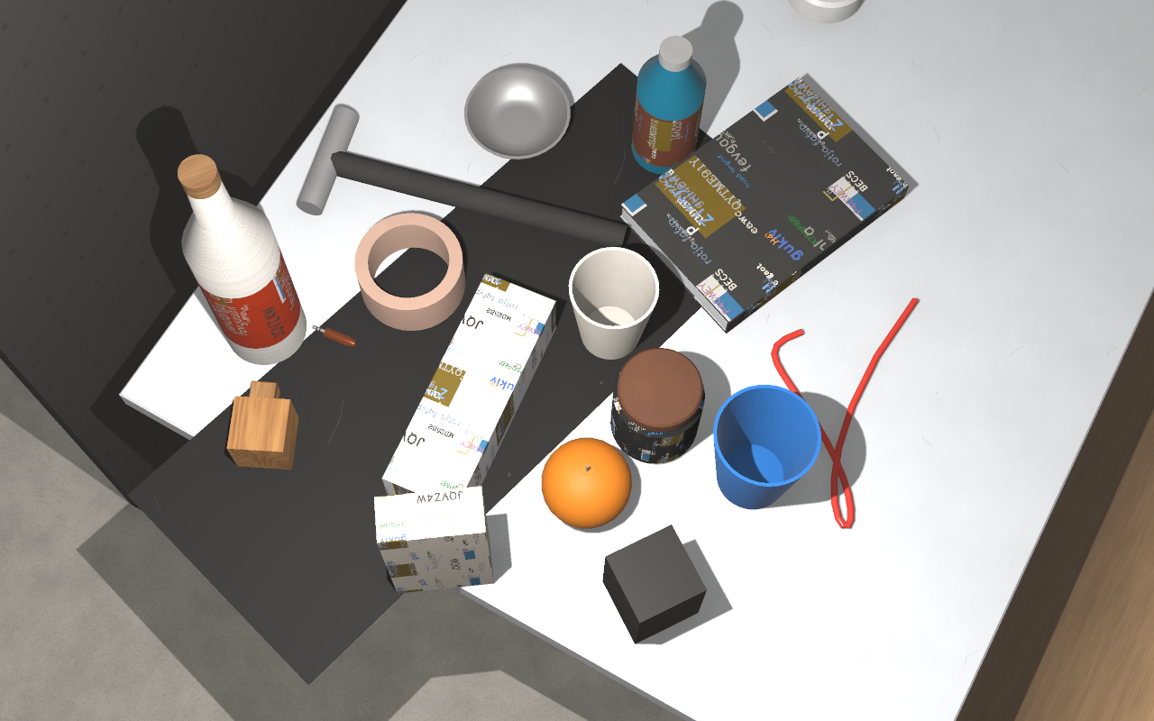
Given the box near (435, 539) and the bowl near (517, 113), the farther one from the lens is the bowl.
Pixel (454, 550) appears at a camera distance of 1.23 m.
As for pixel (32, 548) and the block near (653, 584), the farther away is pixel (32, 548).
